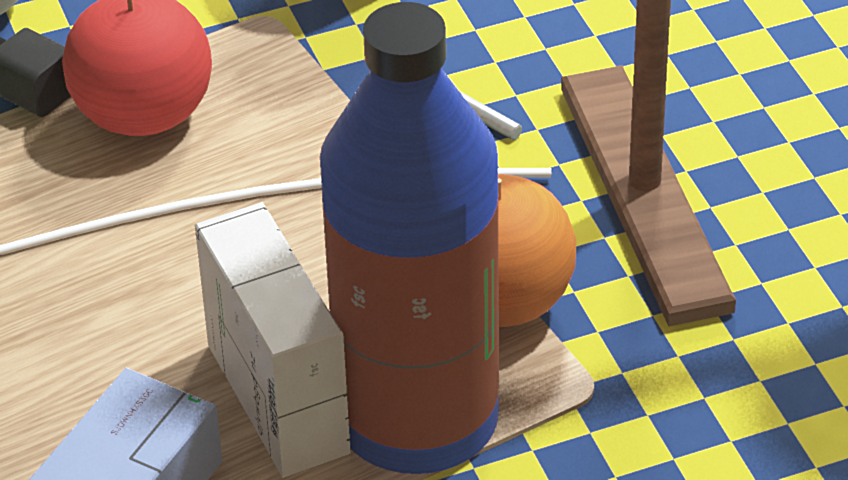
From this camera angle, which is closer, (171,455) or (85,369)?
(171,455)

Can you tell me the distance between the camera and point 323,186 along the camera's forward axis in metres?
1.013

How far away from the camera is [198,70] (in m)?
1.215

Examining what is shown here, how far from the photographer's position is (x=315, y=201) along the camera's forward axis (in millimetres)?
1208

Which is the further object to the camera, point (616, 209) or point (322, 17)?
point (322, 17)

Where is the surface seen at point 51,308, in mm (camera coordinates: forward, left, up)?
(1163, 161, -30)

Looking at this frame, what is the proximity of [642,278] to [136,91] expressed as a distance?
0.240 metres

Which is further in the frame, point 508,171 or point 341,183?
point 508,171

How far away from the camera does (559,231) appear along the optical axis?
1120 millimetres

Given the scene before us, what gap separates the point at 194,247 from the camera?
1189mm

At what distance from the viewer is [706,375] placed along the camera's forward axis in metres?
1.131

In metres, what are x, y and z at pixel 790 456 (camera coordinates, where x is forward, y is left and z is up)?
(1.097, -0.150, -0.088)

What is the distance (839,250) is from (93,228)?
1.083 feet

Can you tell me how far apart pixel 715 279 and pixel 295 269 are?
0.637 feet

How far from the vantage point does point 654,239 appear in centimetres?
117.3

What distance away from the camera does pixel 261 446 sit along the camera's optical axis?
1104mm

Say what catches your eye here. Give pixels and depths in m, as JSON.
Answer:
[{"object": "bottle", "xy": [413, 252], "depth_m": 1.004}, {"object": "plug", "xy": [32, 72], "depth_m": 1.235}]
